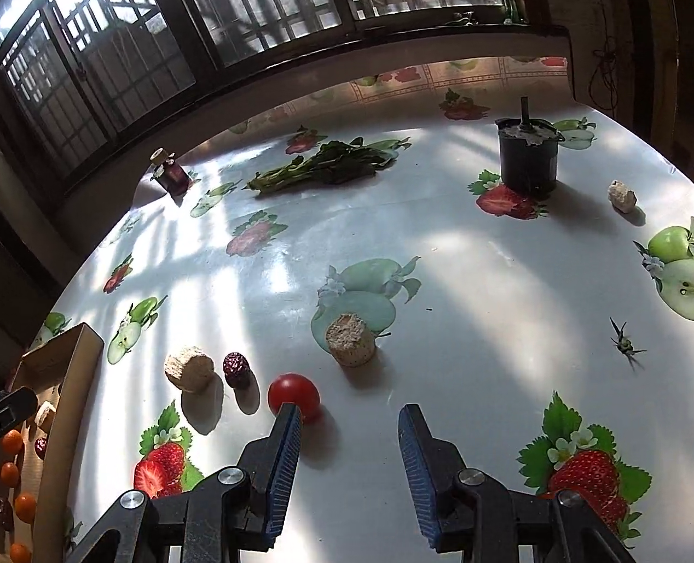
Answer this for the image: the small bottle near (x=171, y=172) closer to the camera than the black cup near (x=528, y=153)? Nope
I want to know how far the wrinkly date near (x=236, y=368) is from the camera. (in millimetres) 210 millimetres
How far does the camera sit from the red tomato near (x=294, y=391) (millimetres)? 176 millimetres
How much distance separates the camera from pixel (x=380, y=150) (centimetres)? 42 centimetres
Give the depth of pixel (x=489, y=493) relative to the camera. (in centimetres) 6 centimetres
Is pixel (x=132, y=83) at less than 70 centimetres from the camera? Nope
